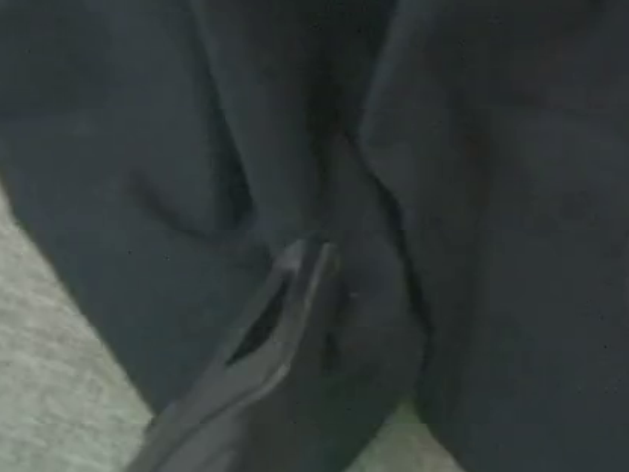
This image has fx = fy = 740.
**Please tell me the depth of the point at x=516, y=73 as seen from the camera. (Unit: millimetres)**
159

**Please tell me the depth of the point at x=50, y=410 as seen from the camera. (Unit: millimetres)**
148

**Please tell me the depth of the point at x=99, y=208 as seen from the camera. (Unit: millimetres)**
158

